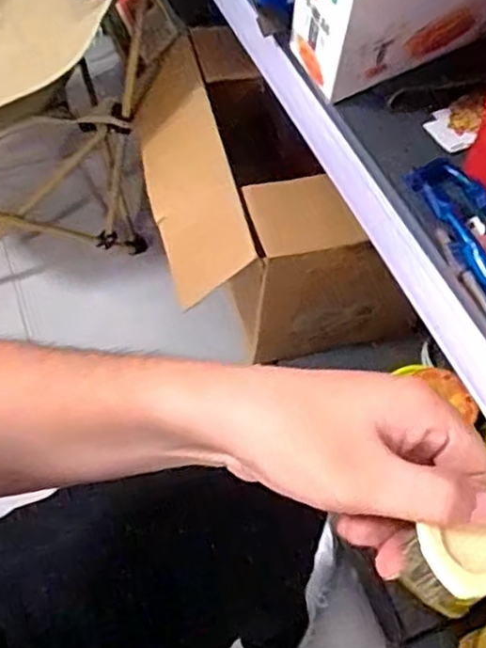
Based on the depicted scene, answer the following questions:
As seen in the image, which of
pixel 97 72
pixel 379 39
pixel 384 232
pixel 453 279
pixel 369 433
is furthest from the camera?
pixel 97 72

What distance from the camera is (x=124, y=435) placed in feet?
1.03

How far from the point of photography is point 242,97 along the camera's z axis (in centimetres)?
117.9

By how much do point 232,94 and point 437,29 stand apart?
19.02 inches

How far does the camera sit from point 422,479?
0.26 meters

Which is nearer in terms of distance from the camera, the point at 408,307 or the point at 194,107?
the point at 408,307

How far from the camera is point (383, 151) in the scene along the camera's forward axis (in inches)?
32.99

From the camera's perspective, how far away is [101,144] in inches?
47.56

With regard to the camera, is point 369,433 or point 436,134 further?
point 436,134

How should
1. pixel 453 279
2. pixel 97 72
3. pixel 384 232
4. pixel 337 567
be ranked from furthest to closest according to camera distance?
1. pixel 97 72
2. pixel 337 567
3. pixel 384 232
4. pixel 453 279

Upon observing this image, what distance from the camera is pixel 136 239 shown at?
1465 millimetres

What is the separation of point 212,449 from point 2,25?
1244 mm

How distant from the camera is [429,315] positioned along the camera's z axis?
2.887ft

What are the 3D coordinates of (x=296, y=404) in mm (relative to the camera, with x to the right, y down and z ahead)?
(22, 32, 276)

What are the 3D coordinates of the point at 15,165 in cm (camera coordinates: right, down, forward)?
(-51.1, -36.2, 156.6)

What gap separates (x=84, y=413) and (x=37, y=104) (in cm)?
101.0

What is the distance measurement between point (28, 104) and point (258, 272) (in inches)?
22.43

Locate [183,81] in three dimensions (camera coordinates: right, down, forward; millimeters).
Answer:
(-100, -418, 1165)

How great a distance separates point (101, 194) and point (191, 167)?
0.49 m

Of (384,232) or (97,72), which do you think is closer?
(384,232)

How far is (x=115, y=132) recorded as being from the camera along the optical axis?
3.867ft

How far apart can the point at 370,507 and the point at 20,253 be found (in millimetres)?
1242

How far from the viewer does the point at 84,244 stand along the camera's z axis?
4.626ft
